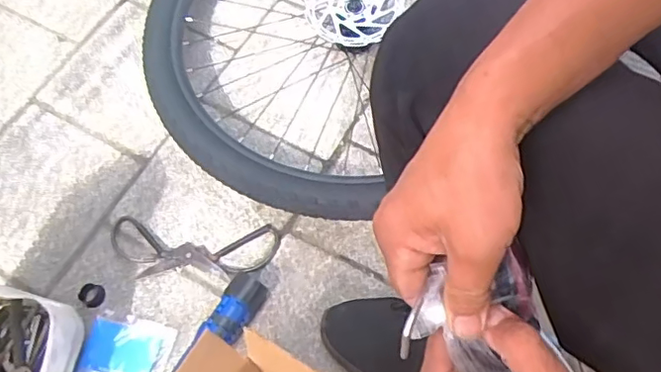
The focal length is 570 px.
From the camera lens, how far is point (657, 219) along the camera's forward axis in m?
0.353

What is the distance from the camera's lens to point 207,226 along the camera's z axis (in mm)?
847

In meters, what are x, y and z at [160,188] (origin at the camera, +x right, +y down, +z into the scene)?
(-0.259, 0.004, 0.871)

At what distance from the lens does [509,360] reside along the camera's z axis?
0.351m

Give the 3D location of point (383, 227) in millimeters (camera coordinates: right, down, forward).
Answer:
(32, 25, 349)

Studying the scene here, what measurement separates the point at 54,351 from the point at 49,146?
0.360 metres

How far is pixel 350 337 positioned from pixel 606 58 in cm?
49.8

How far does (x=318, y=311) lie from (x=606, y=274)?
0.481 meters

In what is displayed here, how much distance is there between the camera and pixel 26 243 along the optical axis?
834 mm

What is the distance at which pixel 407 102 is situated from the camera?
1.320 feet

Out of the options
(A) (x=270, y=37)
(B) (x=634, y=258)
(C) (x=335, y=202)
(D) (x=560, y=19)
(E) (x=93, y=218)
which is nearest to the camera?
(D) (x=560, y=19)

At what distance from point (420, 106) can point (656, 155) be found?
0.152 m

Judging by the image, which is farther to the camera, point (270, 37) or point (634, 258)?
point (270, 37)

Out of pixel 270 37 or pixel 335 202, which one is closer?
pixel 335 202

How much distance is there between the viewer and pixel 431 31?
0.426 metres

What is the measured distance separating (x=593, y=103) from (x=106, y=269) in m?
0.688

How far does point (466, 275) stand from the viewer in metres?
0.327

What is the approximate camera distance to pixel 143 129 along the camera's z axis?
2.999ft

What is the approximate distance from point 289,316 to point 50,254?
14.26 inches

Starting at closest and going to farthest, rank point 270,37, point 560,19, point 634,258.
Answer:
point 560,19 → point 634,258 → point 270,37

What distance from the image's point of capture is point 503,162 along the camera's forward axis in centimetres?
31.2

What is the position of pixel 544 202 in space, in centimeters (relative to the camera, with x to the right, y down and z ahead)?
(13.8, 1.1, 36.8)

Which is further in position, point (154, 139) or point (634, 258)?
point (154, 139)
